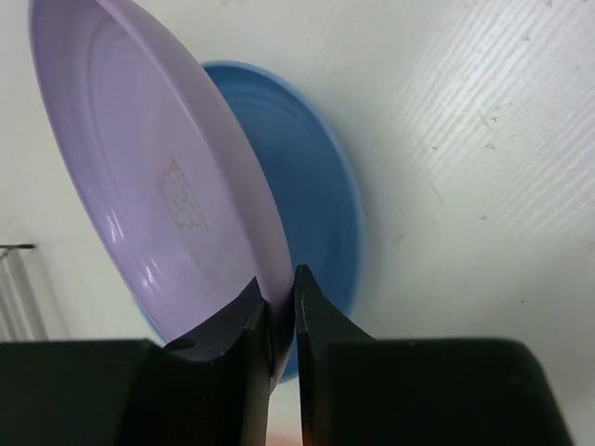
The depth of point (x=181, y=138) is 15.2 centimeters.
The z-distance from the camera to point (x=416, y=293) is 19.1 centimeters.
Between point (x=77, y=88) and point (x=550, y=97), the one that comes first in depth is point (x=550, y=97).
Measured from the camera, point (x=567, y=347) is 16.0 centimeters away.
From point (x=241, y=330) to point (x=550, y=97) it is 15.6 centimeters.
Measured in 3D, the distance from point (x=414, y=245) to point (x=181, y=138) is 12.3 centimeters.
